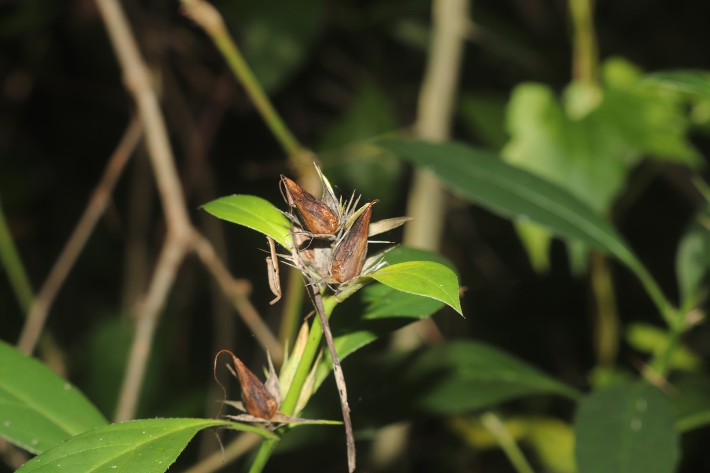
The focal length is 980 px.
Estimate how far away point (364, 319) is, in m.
0.24
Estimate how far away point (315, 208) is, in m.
0.20
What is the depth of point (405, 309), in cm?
24.4
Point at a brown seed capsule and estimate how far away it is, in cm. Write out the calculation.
Position in the image: (352, 249)
Edges: (338, 281), (373, 201)
Size in the image = sqrt((373 - 338)**2 + (281 - 201)**2) = 87 px
Physical size ~ 1.8 cm
Depth = focal length * physical size / size in the image = 980 * 1.8 / 87 = 20.3 cm
